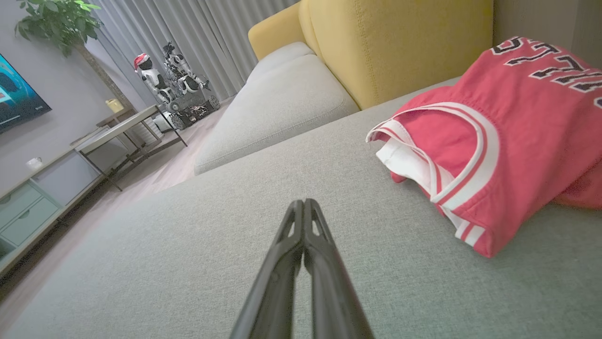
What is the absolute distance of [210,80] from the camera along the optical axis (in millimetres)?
3533

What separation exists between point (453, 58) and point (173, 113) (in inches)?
133.33

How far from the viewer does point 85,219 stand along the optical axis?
1861mm

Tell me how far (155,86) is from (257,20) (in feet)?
5.520

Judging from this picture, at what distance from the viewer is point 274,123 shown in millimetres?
691

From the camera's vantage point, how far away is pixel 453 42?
49.3 centimetres

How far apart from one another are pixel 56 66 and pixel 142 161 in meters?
1.398

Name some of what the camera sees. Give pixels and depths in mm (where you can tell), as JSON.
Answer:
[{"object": "cabinet", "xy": [33, 198]}, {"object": "low table", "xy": [117, 129], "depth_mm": 1839}]

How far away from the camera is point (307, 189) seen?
30.9 cm

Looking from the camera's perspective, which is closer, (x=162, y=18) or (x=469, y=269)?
(x=469, y=269)

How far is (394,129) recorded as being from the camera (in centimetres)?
23.9

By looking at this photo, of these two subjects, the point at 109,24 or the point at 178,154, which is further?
the point at 109,24

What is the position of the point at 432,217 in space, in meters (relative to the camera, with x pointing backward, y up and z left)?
(-0.212, -0.027, -0.121)

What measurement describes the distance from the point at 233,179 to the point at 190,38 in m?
3.774

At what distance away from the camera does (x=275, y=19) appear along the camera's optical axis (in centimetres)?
245.4

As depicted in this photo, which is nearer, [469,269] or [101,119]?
[469,269]

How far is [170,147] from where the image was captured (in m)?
2.620

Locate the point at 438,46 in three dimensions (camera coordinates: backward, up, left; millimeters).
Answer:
(-498, 310, -300)
